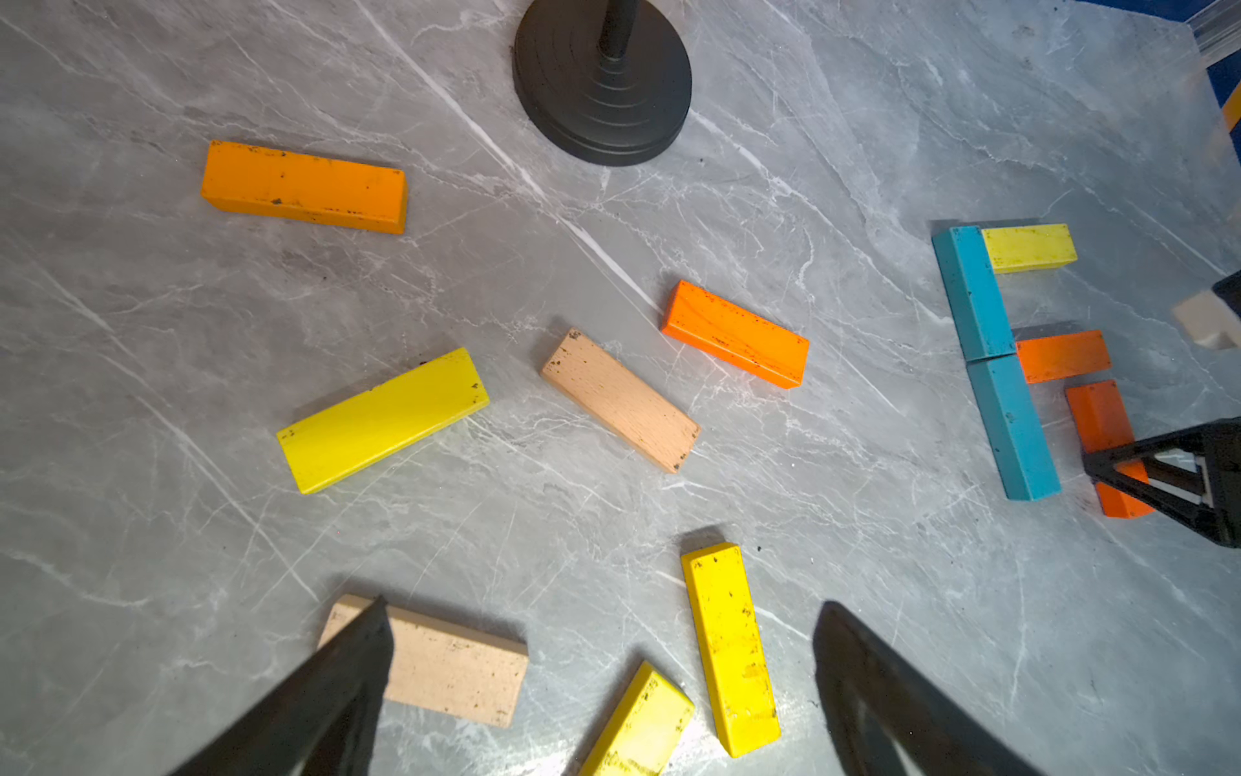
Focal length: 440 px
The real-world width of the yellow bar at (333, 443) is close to 1.2 in.
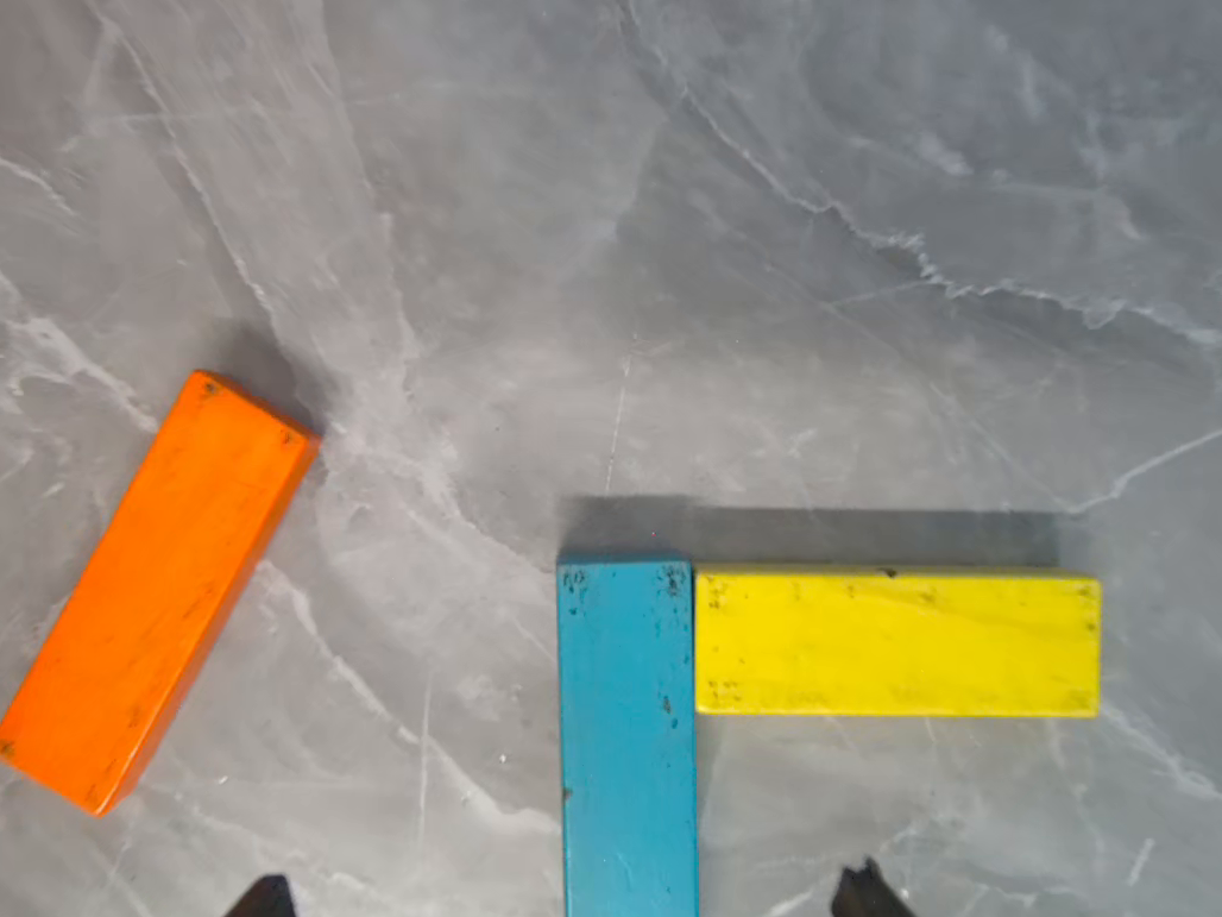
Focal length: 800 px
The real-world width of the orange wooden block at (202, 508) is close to 1.2 in.
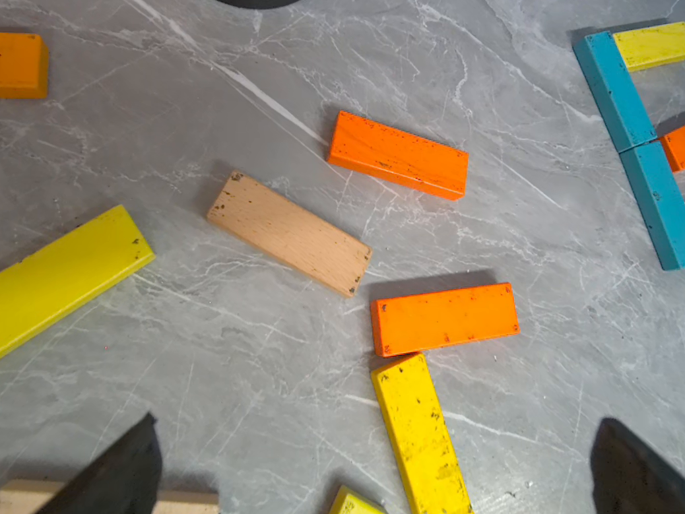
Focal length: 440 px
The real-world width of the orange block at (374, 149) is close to 1.2 in.
